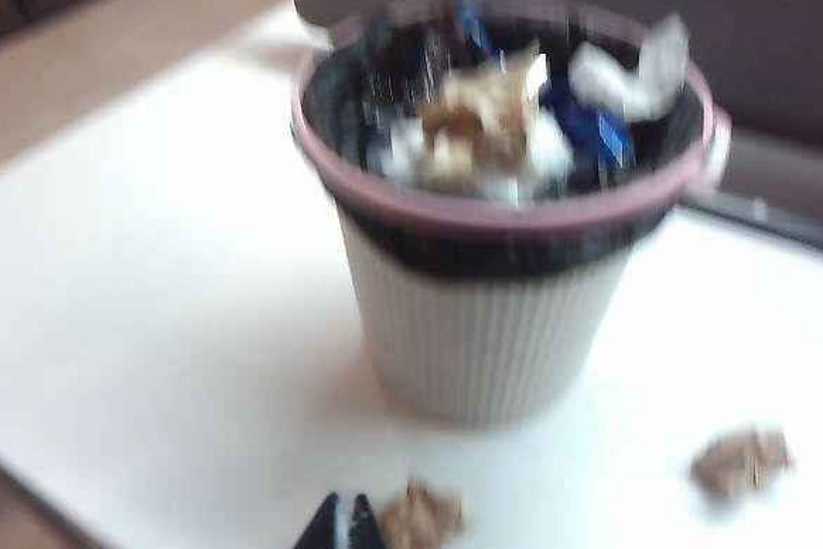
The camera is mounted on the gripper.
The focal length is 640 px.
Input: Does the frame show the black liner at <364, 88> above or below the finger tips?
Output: Above
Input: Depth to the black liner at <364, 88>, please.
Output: About 448 mm
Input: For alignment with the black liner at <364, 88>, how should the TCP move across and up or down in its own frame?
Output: Left: 26 mm and down: 57 mm
